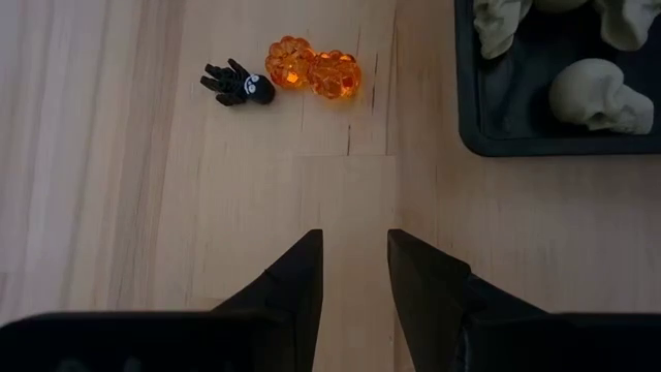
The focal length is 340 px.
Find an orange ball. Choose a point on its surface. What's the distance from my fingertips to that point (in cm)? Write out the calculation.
Where the fingertips would meet: at (363, 247), depth ≈ 11.0 cm
Orange ball: at (334, 72), depth ≈ 14.2 cm
Ahead = object depth - fingertip depth = 14.2 - 11.0 = 3.2 cm
Right of the fingertips ≈ -0.9 cm
Down from the fingertips ≈ -6.8 cm
Straight-line distance = √(ahead² + right² + down²) = √(3.2² + (-0.9)² + (-6.8)²) = 7.6 cm
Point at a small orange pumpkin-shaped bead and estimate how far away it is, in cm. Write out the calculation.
Position in the image: (290, 57)
Opposite edges: (282, 86), (295, 39)
Span in the image = √((295 - 282)² + (86 - 39)²) = 49 px
Real span ≈ 2.2 cm
Distance = focal length × real span / span in the image = 340 × 2.2 / 49 = 15.3 cm
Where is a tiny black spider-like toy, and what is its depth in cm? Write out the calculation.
Position in the image: (240, 87)
Opposite edges: (227, 105), (246, 70)
Span in the image = √((246 - 227)² + (105 - 70)²) = 40 px
Real span ≈ 1.9 cm
Distance = focal length × real span / span in the image = 340 × 1.9 / 40 = 16.1 cm
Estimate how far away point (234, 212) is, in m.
0.154
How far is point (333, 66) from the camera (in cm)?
14.3
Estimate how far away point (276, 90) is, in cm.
15.8
